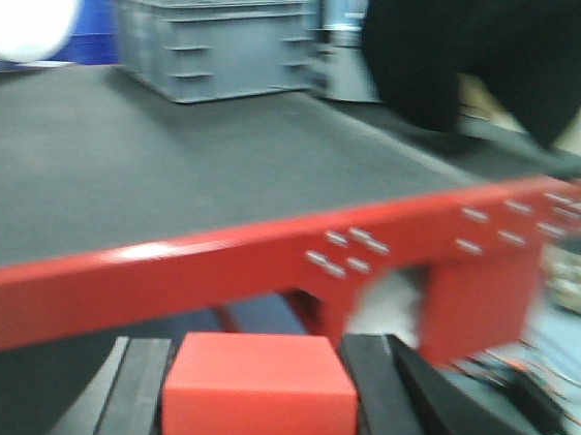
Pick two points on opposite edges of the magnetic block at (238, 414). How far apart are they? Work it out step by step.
Real size ~ 3.3 cm
Edges: (163, 414), (356, 414)
Apparent size = 356 - 163 = 193 px
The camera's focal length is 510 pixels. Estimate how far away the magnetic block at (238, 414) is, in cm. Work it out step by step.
Distance = focal length * real size / apparent size = 510 * 3.3 / 193 = 8.7 cm
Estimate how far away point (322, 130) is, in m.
1.039
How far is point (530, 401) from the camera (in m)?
1.521
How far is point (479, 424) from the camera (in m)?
0.078
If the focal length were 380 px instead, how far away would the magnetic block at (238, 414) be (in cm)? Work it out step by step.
Distance = focal length * real size / apparent size = 380 * 3.3 / 193 = 6.5 cm
